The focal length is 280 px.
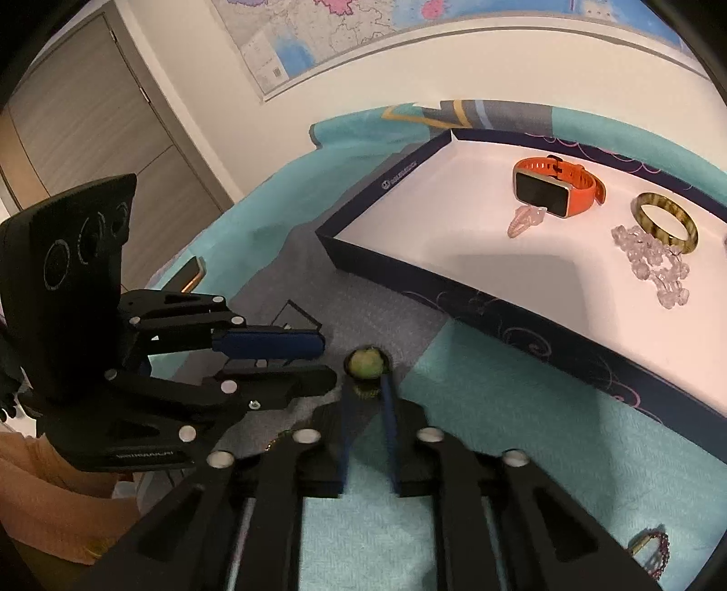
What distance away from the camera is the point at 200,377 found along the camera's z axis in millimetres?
178

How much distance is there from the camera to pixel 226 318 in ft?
0.457

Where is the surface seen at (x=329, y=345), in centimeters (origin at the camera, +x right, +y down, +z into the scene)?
(-2.0, 1.8, 15.6)

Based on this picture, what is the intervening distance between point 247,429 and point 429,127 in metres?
0.384

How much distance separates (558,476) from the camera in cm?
7.5

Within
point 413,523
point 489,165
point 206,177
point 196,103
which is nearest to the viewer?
point 413,523

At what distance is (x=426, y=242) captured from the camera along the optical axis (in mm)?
175

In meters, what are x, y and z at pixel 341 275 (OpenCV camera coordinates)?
(-0.017, -0.026, 0.188)

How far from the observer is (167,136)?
2.718 ft

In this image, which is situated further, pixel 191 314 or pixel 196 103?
pixel 196 103

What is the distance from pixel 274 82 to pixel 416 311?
0.617 metres

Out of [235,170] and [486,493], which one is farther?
[235,170]

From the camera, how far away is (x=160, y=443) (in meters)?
0.068

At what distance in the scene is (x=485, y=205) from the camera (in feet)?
0.580

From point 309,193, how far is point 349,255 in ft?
0.598

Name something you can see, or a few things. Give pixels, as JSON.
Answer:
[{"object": "green-stone ring", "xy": [367, 362]}, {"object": "dark beaded chain", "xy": [650, 548]}]

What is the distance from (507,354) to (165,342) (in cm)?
17.8

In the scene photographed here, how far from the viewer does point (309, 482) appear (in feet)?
0.214
